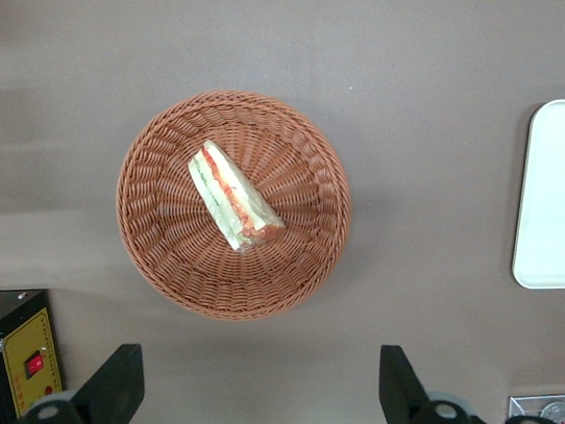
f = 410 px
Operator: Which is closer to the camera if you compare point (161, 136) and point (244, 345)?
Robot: point (161, 136)
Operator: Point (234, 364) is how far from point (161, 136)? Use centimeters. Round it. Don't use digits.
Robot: thirty-five centimetres
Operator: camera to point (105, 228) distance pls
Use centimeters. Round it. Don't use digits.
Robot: fifty-seven centimetres
